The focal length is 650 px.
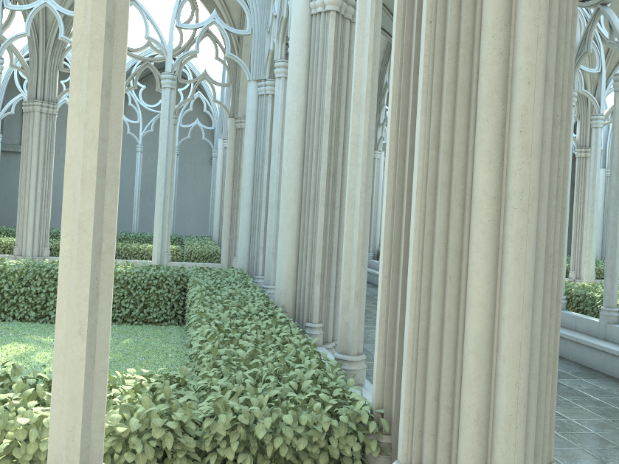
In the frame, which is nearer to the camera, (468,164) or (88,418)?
(88,418)

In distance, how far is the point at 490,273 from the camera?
8.56 feet

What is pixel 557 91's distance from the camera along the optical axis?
2.75 meters

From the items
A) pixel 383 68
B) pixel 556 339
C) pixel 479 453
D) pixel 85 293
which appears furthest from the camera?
pixel 383 68

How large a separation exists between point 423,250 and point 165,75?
8833 mm

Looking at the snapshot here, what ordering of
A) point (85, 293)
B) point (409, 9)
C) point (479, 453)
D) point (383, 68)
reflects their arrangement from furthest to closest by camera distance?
1. point (383, 68)
2. point (409, 9)
3. point (479, 453)
4. point (85, 293)

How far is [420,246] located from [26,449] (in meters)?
1.88

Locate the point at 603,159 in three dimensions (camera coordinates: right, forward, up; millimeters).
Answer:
(10239, 22753, 2523)

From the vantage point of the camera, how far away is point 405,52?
312 centimetres

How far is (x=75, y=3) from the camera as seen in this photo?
2.48 metres

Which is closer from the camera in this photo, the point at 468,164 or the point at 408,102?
the point at 468,164

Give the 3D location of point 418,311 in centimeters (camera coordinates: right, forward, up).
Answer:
(46, 276, -33)

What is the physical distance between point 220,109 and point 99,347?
2126 centimetres

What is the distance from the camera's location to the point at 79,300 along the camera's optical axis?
96.3 inches

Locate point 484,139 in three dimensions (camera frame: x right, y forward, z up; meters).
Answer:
(0.70, 2.61, 0.37)

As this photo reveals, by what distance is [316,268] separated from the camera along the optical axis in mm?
6299

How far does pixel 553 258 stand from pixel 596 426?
4.18 m

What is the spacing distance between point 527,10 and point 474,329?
1.27 m

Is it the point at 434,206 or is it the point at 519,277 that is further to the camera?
the point at 434,206

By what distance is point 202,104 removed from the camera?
2781 centimetres

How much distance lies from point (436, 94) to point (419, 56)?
448 millimetres

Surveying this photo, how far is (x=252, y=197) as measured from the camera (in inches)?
432

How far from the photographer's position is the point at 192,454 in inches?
118
